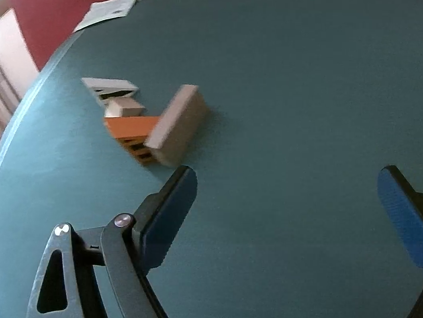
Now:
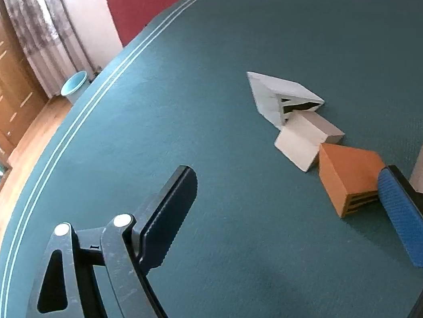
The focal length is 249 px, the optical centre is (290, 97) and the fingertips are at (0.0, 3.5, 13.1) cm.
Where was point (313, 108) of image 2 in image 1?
[128, 94]
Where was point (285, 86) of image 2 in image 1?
[107, 82]
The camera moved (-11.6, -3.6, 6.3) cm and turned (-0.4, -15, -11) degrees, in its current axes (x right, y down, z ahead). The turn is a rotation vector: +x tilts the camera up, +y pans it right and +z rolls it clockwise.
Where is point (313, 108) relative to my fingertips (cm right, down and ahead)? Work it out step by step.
In image 1: (128, 94)
Lens distortion: too large to triangulate
Depth ≈ 17.5 cm
Right of the camera = (x - centre x) × depth / focal length = (313 - 290) × 17.5 / 249 = 1.6 cm
Down from the camera = (y - centre y) × depth / focal length = (108 - 97) × 17.5 / 249 = 0.8 cm
From the fingertips = (right, down, depth) - fingertips = (1.6, 0.8, 17.5) - (0.0, 3.5, 13.1) = (1.6, -2.7, 4.4) cm
Between the fingers? no
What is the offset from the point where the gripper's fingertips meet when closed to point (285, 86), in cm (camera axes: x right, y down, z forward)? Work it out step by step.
In image 1: (107, 82)
Lens distortion: too large to triangulate
Depth ≈ 16.5 cm
Right of the camera = (x - centre x) × depth / focal length = (285 - 290) × 16.5 / 249 = -0.3 cm
Down from the camera = (y - centre y) × depth / focal length = (86 - 97) × 16.5 / 249 = -0.7 cm
From the fingertips = (right, down, depth) - fingertips = (-0.3, -0.7, 16.5) - (0.0, 3.5, 13.1) = (-0.3, -4.2, 3.4) cm
Between the fingers? no
